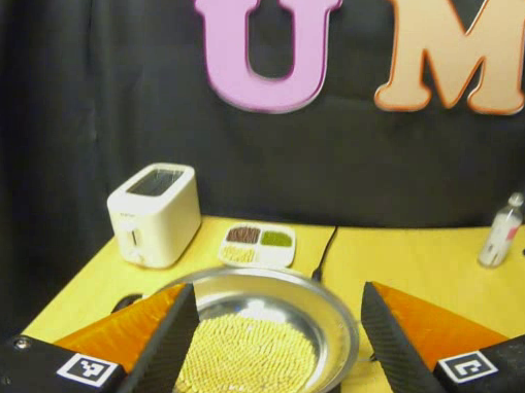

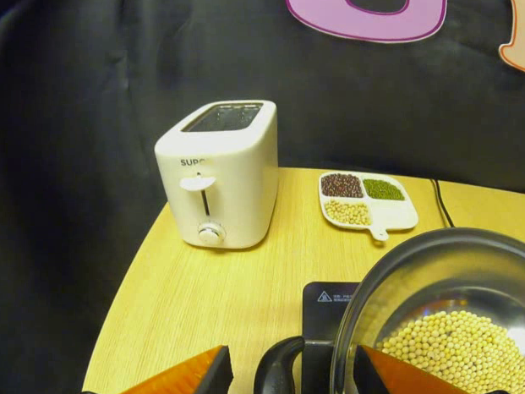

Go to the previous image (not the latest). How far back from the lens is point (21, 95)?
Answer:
72.3 centimeters
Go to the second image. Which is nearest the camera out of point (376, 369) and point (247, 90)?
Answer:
point (376, 369)
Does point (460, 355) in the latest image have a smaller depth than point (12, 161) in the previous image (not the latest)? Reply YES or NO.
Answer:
YES
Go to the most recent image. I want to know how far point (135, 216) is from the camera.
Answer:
68.8 centimeters
